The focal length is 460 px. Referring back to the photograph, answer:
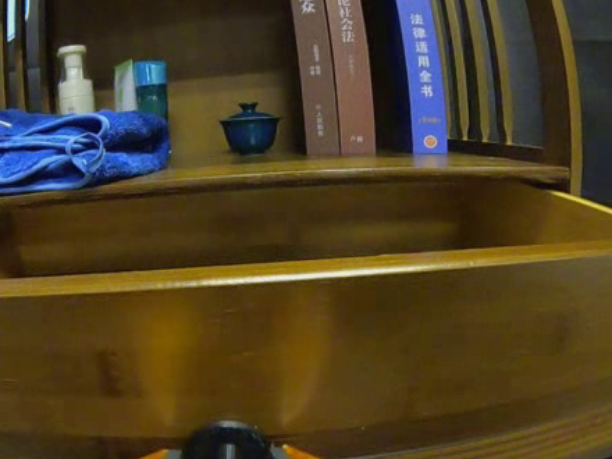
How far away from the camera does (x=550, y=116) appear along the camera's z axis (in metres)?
0.321

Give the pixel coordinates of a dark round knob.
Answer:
(226,448)

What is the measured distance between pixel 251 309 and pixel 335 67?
1.338ft

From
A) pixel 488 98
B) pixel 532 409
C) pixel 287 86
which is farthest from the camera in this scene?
pixel 287 86

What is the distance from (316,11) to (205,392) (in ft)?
1.508

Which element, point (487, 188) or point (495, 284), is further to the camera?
point (487, 188)

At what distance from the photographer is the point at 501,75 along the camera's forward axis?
1.287ft

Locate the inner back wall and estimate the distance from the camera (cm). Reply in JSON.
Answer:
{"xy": [248, 227], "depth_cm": 41.3}

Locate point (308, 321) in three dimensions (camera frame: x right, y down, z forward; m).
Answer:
(0.001, 0.031, 0.130)

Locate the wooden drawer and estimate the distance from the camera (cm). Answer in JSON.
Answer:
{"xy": [241, 347], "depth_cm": 12.8}

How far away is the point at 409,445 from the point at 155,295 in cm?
10.7

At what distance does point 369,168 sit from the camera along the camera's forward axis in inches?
11.93

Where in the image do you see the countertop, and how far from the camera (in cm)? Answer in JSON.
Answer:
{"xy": [303, 167], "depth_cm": 32.6}

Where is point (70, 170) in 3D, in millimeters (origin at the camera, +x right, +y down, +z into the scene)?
(-157, -50, 277)

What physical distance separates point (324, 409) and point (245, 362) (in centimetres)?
3.3

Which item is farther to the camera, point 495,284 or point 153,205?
point 153,205

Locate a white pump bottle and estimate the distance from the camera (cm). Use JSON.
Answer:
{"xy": [74, 81], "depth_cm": 46.9}

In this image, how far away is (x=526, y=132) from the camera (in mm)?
915

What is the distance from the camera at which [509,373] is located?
144mm

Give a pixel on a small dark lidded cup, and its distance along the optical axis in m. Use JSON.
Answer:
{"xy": [248, 128], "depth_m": 0.506}

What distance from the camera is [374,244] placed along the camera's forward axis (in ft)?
1.418

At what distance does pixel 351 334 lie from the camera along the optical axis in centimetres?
13.2

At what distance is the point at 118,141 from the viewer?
321 millimetres
